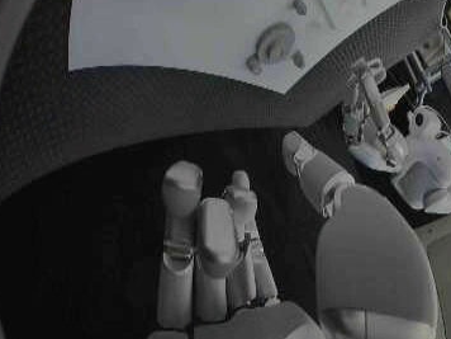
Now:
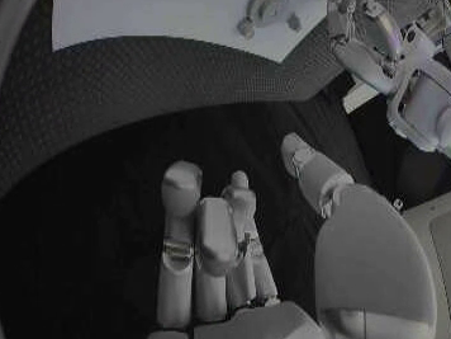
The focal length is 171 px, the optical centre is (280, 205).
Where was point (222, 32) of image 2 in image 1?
[231, 67]
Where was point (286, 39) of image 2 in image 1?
[291, 75]
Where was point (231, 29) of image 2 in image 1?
[240, 65]
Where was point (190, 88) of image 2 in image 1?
[199, 115]
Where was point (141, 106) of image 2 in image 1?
[152, 128]
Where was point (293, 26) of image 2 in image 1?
[297, 63]
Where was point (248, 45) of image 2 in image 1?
[256, 79]
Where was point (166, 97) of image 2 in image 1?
[176, 122]
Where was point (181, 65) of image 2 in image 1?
[192, 94]
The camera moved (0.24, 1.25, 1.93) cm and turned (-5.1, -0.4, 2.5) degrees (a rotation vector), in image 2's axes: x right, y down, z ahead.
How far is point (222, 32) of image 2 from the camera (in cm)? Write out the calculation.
Match in image 1: (231, 67)
Lens distortion: too large to triangulate
Depth ≈ 18.1 cm
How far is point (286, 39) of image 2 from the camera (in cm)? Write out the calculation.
Match in image 1: (291, 75)
Lens distortion: too large to triangulate
Depth ≈ 27.7 cm
